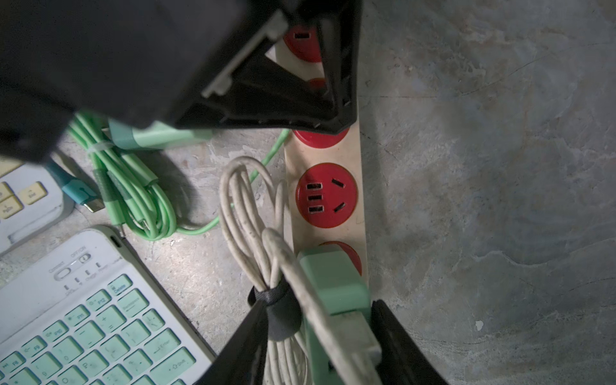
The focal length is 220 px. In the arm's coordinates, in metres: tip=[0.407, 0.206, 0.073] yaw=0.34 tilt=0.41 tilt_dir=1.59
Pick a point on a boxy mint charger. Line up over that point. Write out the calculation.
Boxy mint charger: at (333, 283)
Going straight down, the gripper lands at: (302, 255)
Gap right in the image ≈ 0.006 m
Gap up in the image ≈ 0.018 m, ignoring height (the point only appears below the landing spot because of the viewpoint)
Image right, in the arm's axes = (cos(yaw), sin(yaw)) = (cos(0.34), sin(0.34)) = (0.943, 0.333)
Image up, in the arm's axes = (-sin(yaw), cos(yaw)) = (-0.333, 0.943)
Move = gap right × image right + gap up × image up = 0.006 × (0.943, 0.333) + 0.018 × (-0.333, 0.943) = (0.000, 0.019) m
Goal = tip + move = (0.407, 0.206) + (0.000, 0.019) = (0.407, 0.225) m
Length of the move = √(0.000² + 0.019²) = 0.019 m
Lined up to begin with (within 0.02 m)? 0.019 < 0.02, so yes
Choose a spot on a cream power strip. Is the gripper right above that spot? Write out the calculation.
Cream power strip: at (325, 155)
Going straight down, the gripper lands at: (302, 255)
Gap right in the image ≈ 0.011 m
Gap up in the image ≈ 0.068 m
Image right, in the arm's axes = (cos(yaw), sin(yaw)) = (cos(0.34), sin(0.34)) = (0.943, 0.333)
Image up, in the arm's axes = (-sin(yaw), cos(yaw)) = (-0.333, 0.943)
Move = gap right × image right + gap up × image up = 0.011 × (0.943, 0.333) + 0.068 × (-0.333, 0.943) = (-0.012, 0.068) m
Goal = tip + move = (0.407, 0.206) + (-0.012, 0.068) = (0.395, 0.274) m
Length of the move = √((-0.012)² + 0.068²) = 0.069 m
Lined up (within 0.02 m)? 0.069 ≥ 0.02, so no
